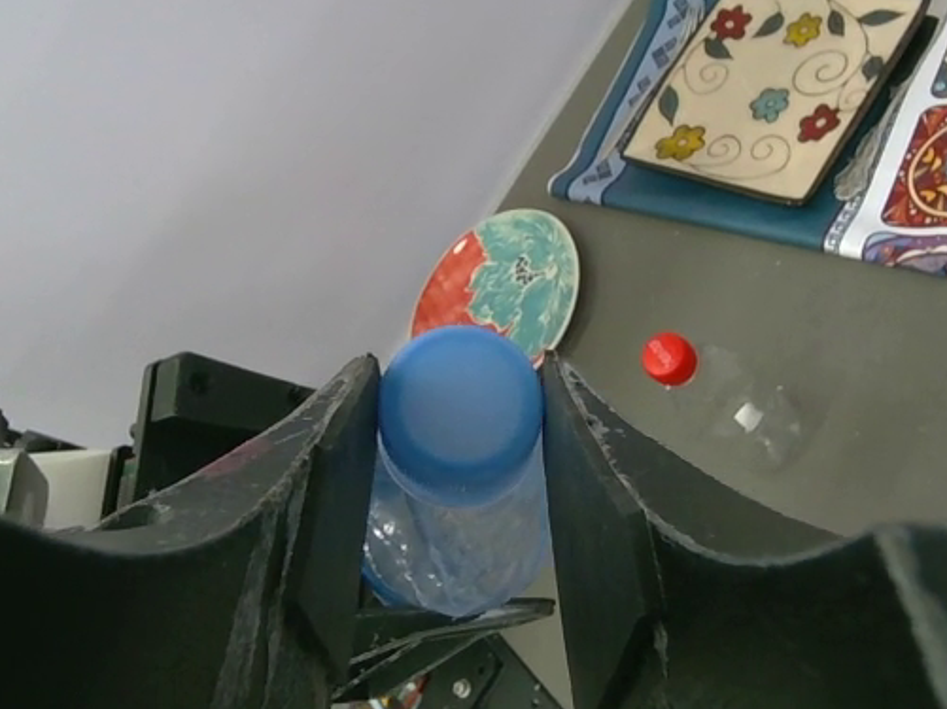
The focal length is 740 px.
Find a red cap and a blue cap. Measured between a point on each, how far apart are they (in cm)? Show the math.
Red cap: pixel (671, 358), depth ≈ 43.1 cm
Blue cap: pixel (462, 396), depth ≈ 13.5 cm
Difference in the image plane ≈ 11.8 cm
Depth difference = 43.1 - 13.5 = 29.6 cm
Distance = √(difference in the image plane² + depth difference²) = √(11.8² + 29.6²) = 31.9 cm
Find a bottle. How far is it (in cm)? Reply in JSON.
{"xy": [721, 401], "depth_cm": 45.7}
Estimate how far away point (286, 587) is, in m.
0.07
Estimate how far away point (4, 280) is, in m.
0.67
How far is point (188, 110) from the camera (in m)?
0.71
